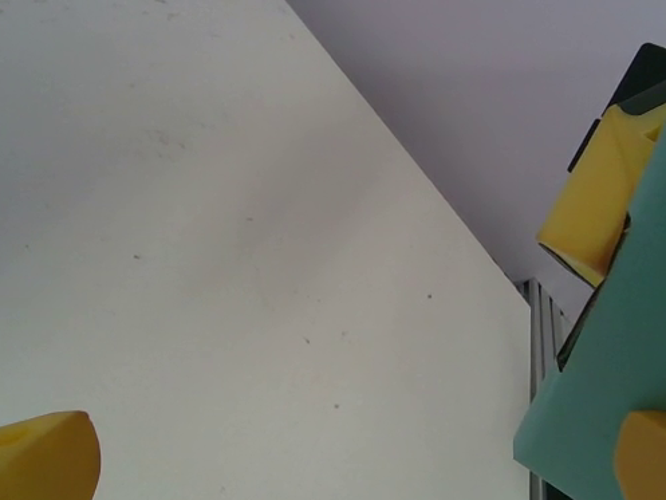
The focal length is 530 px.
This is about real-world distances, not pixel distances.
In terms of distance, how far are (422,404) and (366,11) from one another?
49.0 cm

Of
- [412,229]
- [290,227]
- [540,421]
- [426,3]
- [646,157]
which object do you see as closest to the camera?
[646,157]

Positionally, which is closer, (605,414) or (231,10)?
(605,414)

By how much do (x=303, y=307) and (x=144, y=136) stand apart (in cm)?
15.7

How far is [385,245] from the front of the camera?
503 millimetres

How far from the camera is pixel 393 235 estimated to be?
0.526m

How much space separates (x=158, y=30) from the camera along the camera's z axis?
16.29 inches

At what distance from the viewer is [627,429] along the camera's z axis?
0.294ft

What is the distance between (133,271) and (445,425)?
0.276m

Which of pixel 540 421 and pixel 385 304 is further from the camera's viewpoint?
pixel 385 304

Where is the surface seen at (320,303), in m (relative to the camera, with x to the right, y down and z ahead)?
(-0.009, 0.039, 0.390)

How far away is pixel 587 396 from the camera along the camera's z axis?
9.4 centimetres

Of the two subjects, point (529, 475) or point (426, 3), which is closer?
point (529, 475)

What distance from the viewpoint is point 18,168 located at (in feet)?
0.879

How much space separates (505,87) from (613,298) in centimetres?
63.4

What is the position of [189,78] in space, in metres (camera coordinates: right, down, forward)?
(-0.112, -0.134, 0.412)

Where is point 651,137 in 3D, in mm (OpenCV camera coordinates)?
(51, -18, 82)

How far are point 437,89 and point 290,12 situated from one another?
209 millimetres

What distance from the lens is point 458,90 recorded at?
0.670 metres

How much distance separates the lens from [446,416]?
434 mm

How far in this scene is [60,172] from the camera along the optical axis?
285mm

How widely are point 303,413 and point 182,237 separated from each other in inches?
5.13

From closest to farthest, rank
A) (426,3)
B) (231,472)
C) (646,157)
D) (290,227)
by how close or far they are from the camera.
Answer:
(646,157)
(231,472)
(290,227)
(426,3)
